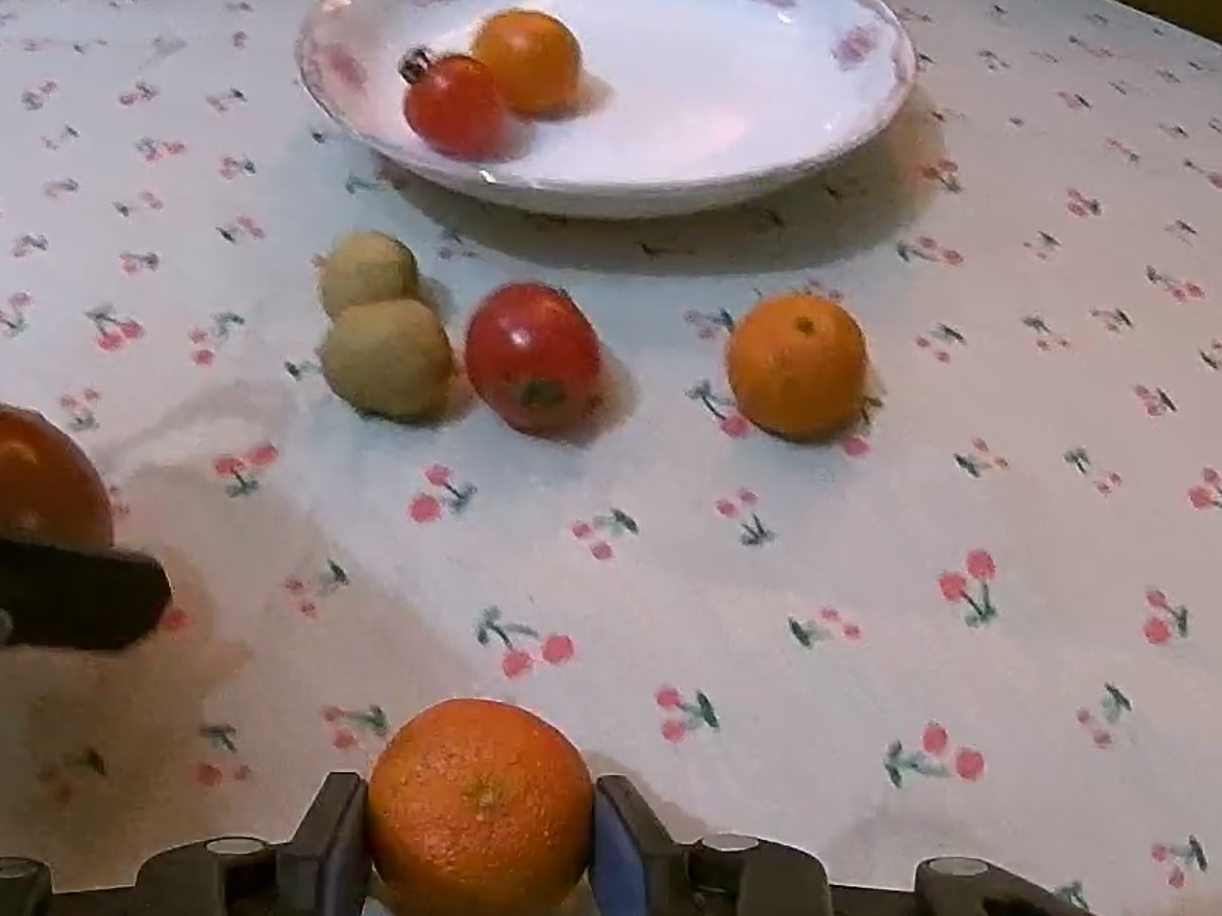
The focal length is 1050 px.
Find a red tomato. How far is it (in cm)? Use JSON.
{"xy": [530, 345], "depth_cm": 21.6}
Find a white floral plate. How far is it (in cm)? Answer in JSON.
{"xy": [742, 59], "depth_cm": 31.0}
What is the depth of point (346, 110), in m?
0.27
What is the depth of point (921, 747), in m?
0.18
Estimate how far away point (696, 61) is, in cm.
31.3
